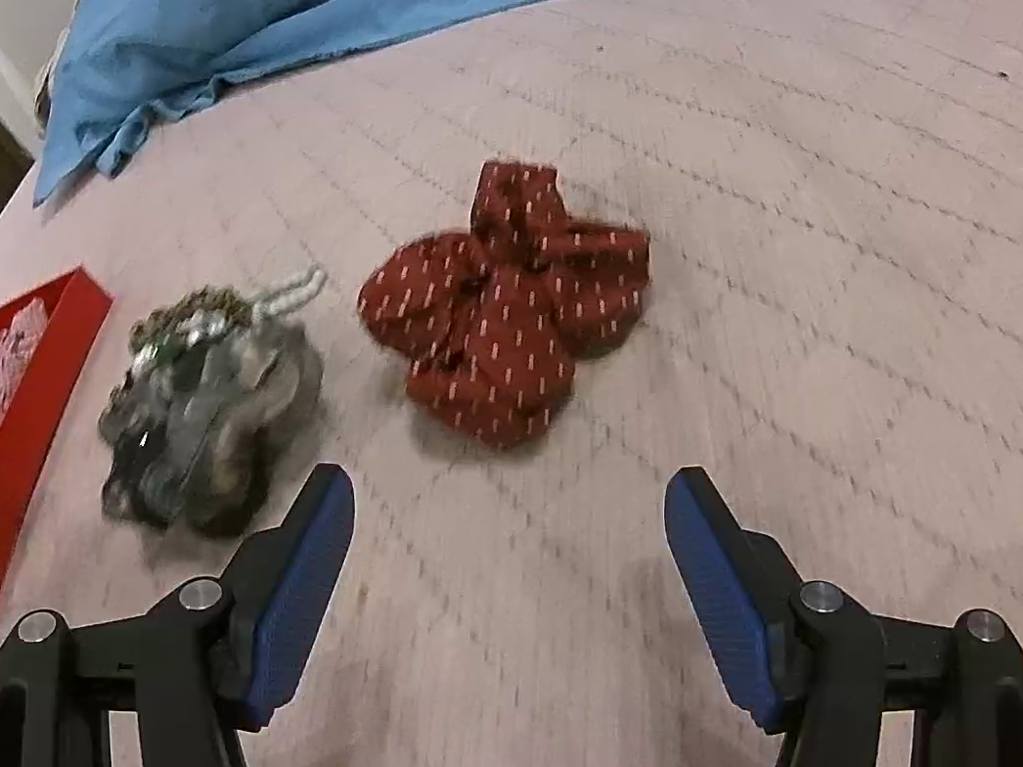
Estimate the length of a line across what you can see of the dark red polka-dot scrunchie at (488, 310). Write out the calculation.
True size: about 7.6 cm
Opposite edges: (416, 401), (572, 218)
Size in the image = sqrt((572 - 416)^2 + (401 - 218)^2) = 240 px
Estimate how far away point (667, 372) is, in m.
0.175
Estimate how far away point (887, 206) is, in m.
0.176
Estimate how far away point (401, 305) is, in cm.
17.8
